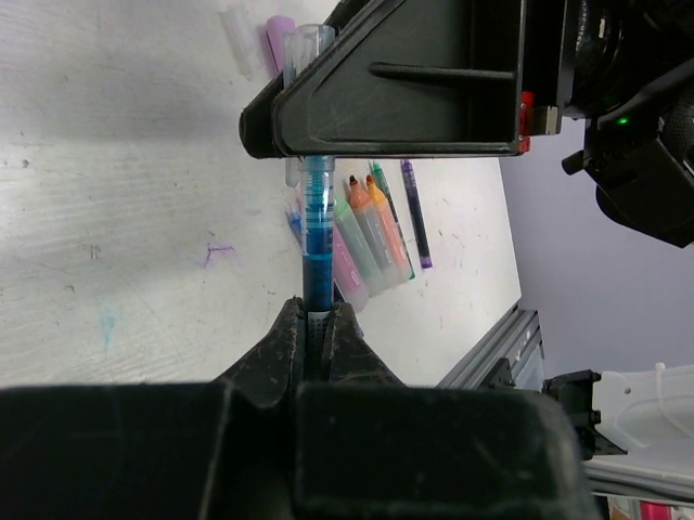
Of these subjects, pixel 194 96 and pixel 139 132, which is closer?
pixel 139 132

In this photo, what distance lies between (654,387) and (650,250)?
0.33 meters

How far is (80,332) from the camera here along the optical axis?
18.9cm

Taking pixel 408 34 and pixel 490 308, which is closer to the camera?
pixel 408 34

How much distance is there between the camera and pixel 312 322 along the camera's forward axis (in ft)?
0.41

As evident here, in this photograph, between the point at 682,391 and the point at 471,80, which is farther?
the point at 682,391

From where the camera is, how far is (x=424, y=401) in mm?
33

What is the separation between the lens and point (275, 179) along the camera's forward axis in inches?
11.57

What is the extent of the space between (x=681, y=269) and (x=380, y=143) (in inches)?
27.73

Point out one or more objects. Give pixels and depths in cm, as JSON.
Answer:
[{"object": "slim blue pen", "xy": [317, 233], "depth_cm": 12.4}]

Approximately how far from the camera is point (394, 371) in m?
0.39

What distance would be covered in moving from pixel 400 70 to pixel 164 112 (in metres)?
0.16

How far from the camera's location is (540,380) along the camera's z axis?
761 mm

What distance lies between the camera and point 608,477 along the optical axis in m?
0.69

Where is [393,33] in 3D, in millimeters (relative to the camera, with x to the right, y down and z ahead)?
(16, -66, 121)

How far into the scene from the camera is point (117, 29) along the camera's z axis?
214 mm

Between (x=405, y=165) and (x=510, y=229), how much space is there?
0.39 m

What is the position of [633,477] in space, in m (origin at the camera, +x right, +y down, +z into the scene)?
(0.475, 0.343, 0.678)
